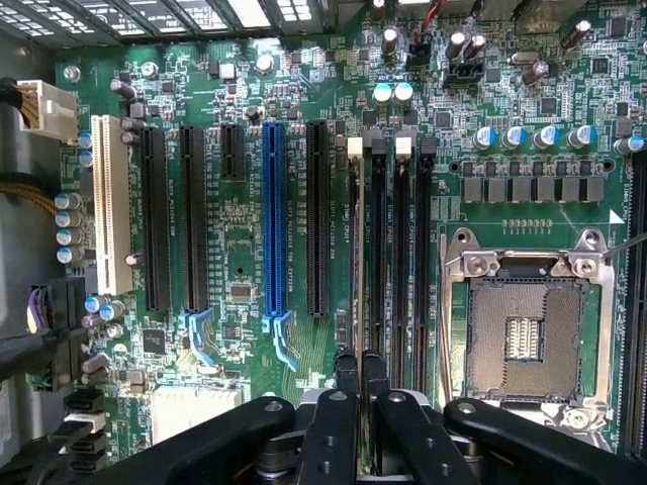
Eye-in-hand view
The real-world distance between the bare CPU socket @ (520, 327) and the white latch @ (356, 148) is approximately 11.1cm.
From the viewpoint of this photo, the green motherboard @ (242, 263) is 19.8cm away.
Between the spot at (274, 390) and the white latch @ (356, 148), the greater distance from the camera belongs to the spot at (274, 390).
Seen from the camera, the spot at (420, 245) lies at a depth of 18.4cm.
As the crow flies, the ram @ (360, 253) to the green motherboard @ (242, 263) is 5.9cm.
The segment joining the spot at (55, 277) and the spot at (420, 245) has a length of 18.6cm.
